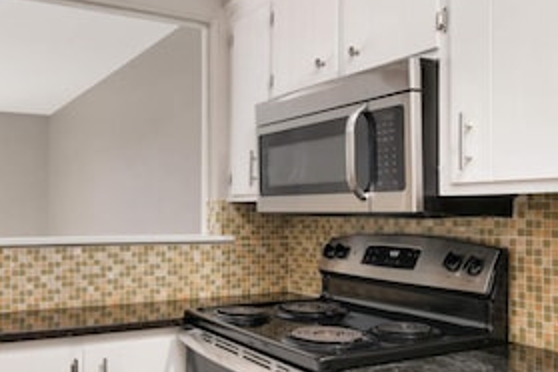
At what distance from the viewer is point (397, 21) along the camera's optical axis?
1838 mm

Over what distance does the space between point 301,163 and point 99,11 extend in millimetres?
1076

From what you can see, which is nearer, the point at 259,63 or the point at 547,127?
the point at 547,127

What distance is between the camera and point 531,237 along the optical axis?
71.4 inches

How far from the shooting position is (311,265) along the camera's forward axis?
269 centimetres

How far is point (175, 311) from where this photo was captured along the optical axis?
2.27m

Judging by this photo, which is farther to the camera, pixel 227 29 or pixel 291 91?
pixel 227 29

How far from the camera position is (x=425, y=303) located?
6.61 ft

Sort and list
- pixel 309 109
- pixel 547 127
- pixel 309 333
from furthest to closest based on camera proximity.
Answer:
pixel 309 109
pixel 309 333
pixel 547 127

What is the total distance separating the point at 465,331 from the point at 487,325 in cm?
6

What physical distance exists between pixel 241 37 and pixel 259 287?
1066 millimetres

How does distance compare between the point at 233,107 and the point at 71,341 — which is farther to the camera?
the point at 233,107

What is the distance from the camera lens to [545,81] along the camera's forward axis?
144 centimetres

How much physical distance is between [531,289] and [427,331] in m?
0.30

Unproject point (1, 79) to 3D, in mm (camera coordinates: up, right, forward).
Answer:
(418, -1089, 2404)

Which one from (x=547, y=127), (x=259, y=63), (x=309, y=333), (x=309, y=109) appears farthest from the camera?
(x=259, y=63)

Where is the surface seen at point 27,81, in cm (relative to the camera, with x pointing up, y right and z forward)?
(42, -101, 246)

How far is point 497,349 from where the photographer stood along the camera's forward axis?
5.80 feet

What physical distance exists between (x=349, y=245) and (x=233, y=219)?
0.57m

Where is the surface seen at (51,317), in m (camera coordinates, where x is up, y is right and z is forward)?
(-0.45, -0.79, 2.11)

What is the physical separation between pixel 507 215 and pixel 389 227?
49 cm

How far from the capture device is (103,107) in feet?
8.66

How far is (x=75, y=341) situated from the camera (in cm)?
192
